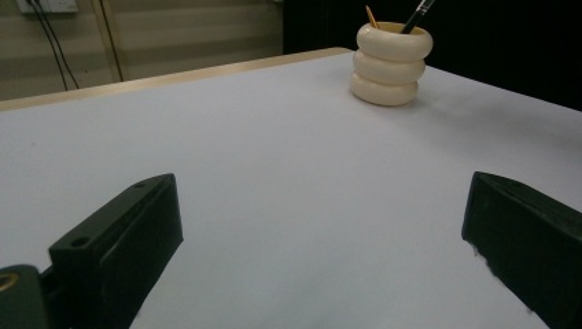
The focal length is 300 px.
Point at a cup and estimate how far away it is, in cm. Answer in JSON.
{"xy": [390, 54], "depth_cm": 38.7}
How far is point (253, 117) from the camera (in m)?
0.376
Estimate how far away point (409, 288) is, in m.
0.195
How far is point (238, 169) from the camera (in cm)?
28.5
